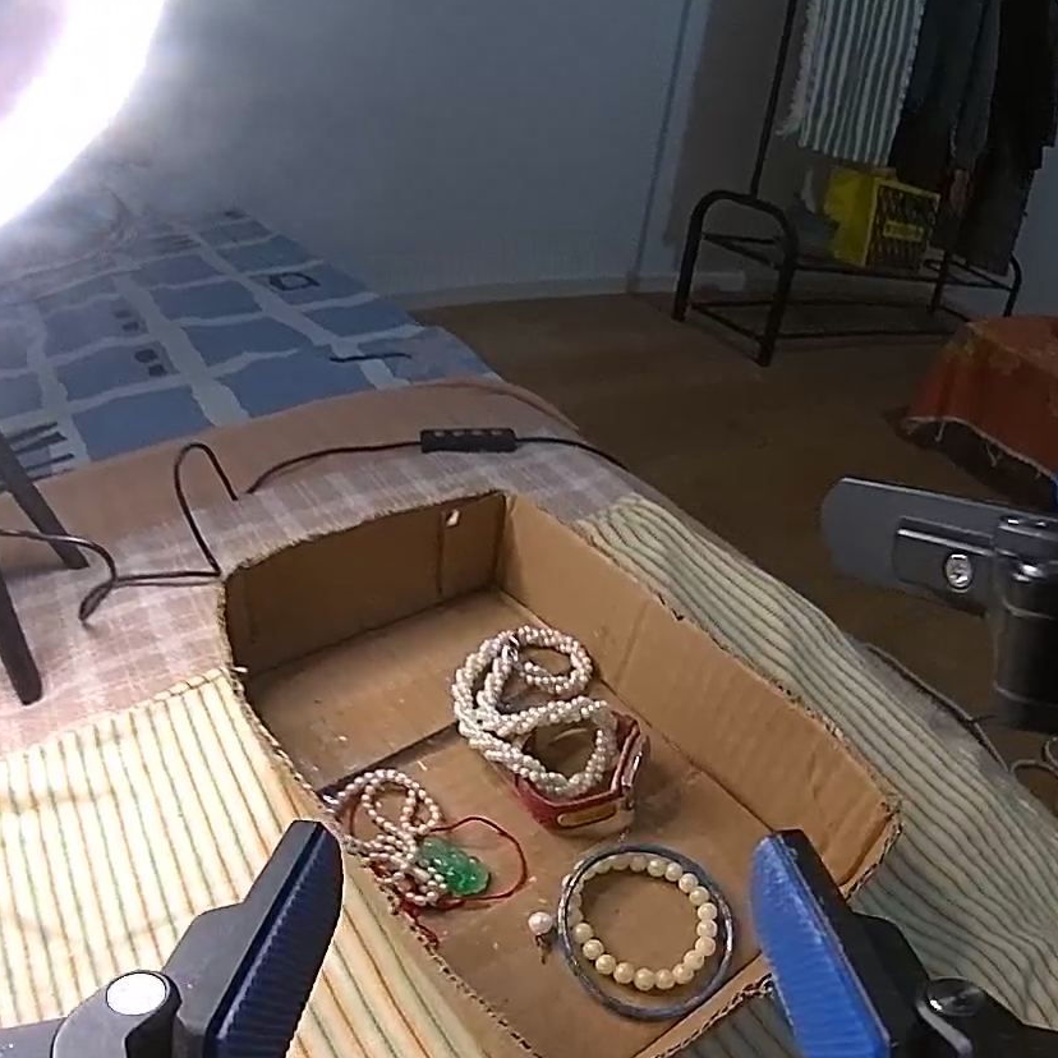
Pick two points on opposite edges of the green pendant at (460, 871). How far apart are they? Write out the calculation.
Real span ≈ 3.0 cm
Opposite edges: (427, 838), (481, 892)
Apparent span = √((481 − 427)² + (892 − 838)²) = 76 px
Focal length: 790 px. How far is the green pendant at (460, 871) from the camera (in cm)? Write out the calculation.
Depth = focal length × real span / apparent span = 790 × 3.0 / 76 = 31.2 cm
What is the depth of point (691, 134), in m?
1.85
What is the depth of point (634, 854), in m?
0.30
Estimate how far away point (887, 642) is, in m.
1.01
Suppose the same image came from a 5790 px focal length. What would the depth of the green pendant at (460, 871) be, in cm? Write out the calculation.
Depth = focal length × real span / apparent span = 5790 × 3.0 / 76 = 228.6 cm
